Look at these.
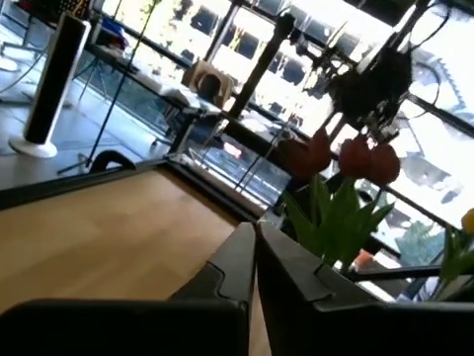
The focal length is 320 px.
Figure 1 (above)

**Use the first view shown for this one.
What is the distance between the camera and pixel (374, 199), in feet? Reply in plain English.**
The camera is 1.1 feet from pixel (374, 199).

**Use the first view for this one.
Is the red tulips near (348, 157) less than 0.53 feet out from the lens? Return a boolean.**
false

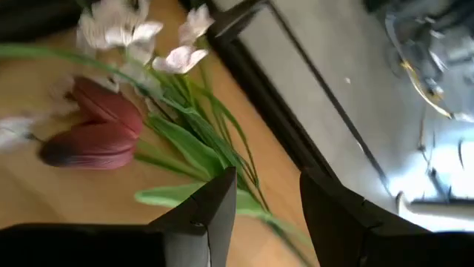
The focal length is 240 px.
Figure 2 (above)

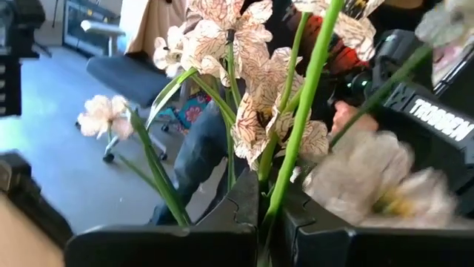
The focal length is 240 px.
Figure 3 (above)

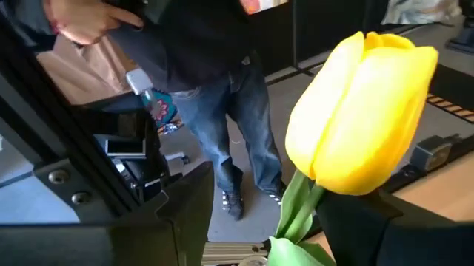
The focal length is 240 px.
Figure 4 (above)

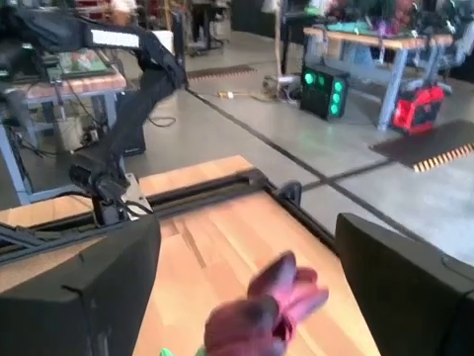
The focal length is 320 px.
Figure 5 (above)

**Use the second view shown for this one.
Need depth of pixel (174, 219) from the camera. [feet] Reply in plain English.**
The camera is 0.2 feet from pixel (174, 219).

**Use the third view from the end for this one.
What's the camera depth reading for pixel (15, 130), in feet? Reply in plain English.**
Roughly 4.9 feet.

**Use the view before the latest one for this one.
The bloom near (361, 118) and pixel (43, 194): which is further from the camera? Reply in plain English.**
The more distant is pixel (43, 194).

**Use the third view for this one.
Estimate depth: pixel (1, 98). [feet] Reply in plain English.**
About 2.3 feet from the camera.

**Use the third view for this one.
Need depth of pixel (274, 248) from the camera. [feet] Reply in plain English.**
The camera is 0.3 feet from pixel (274, 248).

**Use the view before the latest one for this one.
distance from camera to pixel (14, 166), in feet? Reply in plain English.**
I'd say 6.4 feet.

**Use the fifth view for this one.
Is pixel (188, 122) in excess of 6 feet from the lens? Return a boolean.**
true

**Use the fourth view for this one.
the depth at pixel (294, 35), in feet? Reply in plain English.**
The camera is 7.2 feet from pixel (294, 35).

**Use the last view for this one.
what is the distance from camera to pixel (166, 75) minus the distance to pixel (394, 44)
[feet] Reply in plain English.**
Depth difference is -7.3 feet.

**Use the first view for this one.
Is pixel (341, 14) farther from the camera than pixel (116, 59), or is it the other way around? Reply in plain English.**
It would be pixel (341, 14).

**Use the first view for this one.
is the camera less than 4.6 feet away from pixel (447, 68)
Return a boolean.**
false

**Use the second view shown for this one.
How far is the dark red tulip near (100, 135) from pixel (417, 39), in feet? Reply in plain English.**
Estimated: 11.2 feet.

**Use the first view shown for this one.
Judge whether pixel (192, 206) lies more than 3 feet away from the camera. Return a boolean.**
false

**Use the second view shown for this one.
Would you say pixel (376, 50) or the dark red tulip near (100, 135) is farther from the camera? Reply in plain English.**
The more distant is pixel (376, 50).

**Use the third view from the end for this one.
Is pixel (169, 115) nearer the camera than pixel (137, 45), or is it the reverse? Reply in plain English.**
The nearer one is pixel (137, 45).

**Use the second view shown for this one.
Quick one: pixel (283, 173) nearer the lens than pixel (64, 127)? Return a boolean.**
false

